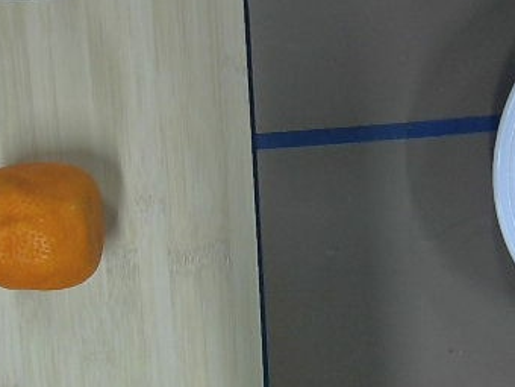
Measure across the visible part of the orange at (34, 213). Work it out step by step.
Real span ≈ 7.2 cm
Edges: (34, 163), (34, 289)
Span in the image = 289 − 163 = 126 px
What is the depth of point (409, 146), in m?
0.44
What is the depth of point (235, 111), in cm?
41.8
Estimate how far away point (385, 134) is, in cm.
43.5
